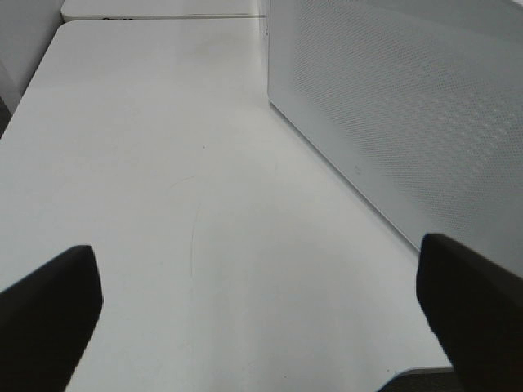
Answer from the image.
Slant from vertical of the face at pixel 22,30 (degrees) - 1°
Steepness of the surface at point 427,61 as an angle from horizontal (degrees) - 89°
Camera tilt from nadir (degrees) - 38°
